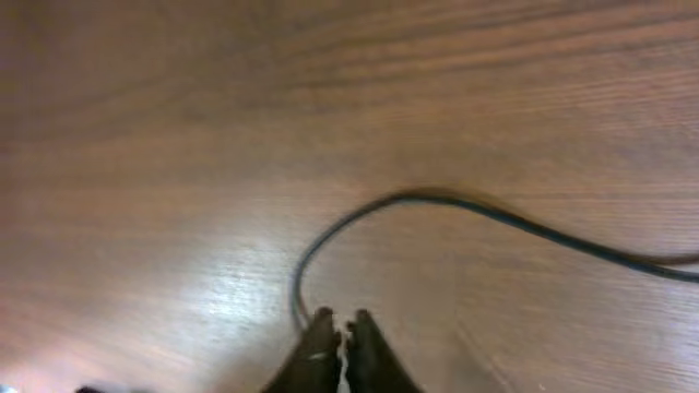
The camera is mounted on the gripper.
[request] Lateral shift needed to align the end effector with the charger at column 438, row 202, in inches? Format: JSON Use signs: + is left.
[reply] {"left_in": -2.1}
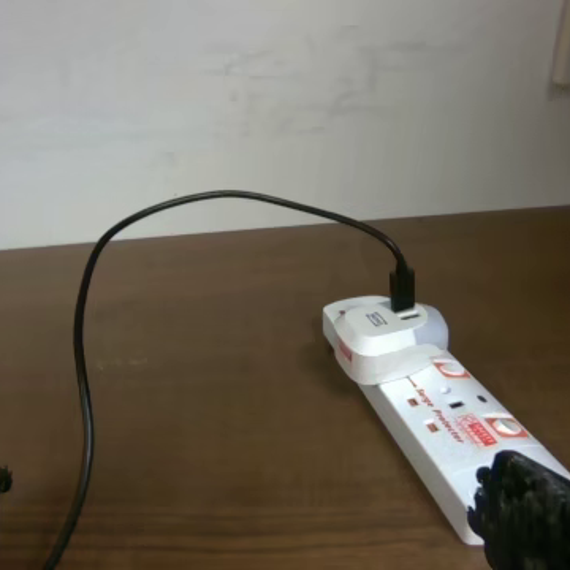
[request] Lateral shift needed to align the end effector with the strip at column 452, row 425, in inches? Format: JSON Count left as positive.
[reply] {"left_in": -4.5}
